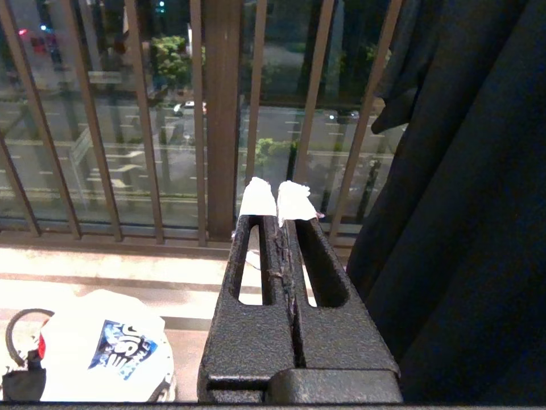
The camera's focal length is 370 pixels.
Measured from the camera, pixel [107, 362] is 28.7 inches away.
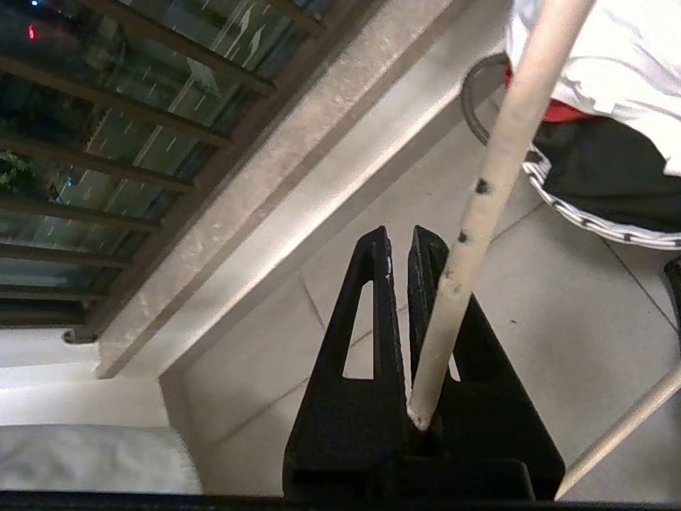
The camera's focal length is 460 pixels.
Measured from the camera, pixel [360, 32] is 29.4 inches away.
